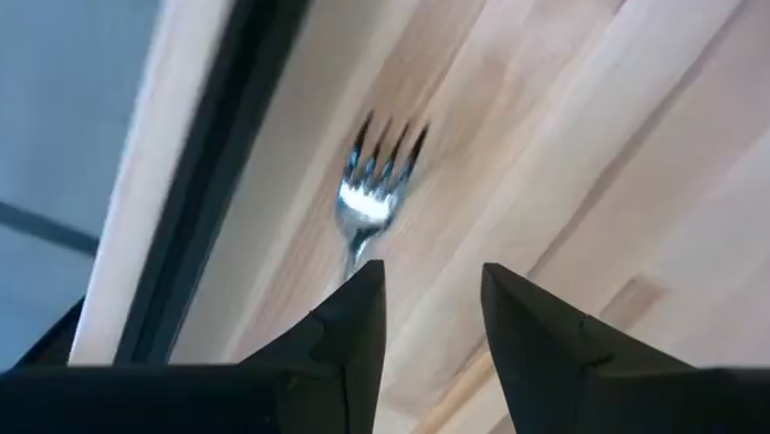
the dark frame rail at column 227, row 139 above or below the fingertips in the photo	Above.
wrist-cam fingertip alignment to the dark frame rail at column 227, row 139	Left: 2.7in / up: 1.1in.
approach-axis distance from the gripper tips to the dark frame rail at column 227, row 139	1.8in.
